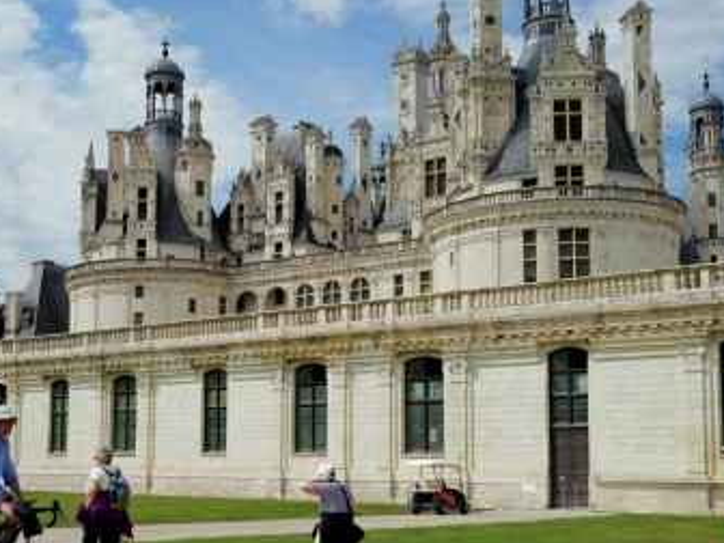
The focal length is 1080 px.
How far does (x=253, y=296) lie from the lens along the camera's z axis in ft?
236

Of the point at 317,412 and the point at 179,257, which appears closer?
the point at 317,412

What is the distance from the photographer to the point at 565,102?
5075 centimetres

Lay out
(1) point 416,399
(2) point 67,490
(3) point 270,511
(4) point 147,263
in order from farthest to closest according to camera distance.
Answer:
(4) point 147,263 > (2) point 67,490 > (1) point 416,399 > (3) point 270,511

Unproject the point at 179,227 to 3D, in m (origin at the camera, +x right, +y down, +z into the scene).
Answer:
(-12.01, -2.93, 70.73)

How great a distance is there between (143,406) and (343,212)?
32.2m

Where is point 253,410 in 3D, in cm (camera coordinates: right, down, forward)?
(-426, 546, 4208)

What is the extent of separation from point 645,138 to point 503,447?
2253cm

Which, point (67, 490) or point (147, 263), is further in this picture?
point (147, 263)

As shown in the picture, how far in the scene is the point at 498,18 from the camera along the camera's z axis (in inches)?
2335

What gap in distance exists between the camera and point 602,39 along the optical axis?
5803cm

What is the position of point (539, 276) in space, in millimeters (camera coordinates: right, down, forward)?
(7535, 256, 47203)

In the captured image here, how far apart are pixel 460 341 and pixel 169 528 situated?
48.5ft

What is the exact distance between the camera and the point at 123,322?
219 feet

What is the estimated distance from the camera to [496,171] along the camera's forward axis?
51.3 metres

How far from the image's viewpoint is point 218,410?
4364 centimetres

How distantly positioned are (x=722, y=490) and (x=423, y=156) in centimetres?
3834

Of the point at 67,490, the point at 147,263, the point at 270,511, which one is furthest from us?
the point at 147,263

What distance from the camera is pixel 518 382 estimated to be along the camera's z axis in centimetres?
3579

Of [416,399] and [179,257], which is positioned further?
[179,257]

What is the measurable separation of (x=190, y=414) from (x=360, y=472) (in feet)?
29.6

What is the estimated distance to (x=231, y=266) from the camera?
72.0 m

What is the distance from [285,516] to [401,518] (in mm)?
3269
